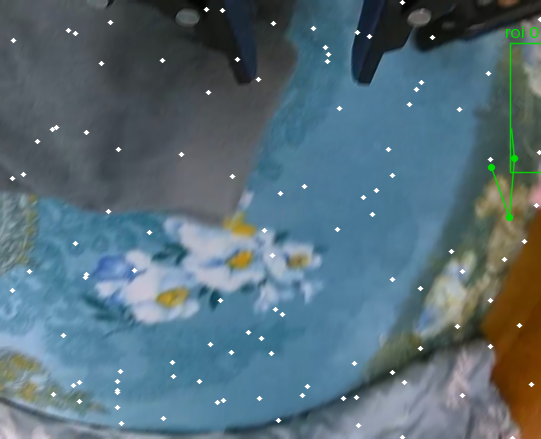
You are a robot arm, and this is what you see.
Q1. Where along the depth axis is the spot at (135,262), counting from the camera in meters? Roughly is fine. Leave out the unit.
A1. 0.24

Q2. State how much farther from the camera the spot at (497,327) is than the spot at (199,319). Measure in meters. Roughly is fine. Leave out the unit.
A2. 0.34

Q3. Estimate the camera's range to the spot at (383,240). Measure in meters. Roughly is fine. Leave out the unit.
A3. 0.37

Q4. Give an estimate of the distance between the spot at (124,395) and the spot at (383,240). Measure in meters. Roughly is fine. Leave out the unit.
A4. 0.38

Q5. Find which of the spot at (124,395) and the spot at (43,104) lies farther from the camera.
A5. spot at (124,395)

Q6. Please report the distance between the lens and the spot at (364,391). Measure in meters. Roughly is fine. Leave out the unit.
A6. 0.51

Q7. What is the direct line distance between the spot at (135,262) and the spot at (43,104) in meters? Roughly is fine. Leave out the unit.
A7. 0.14

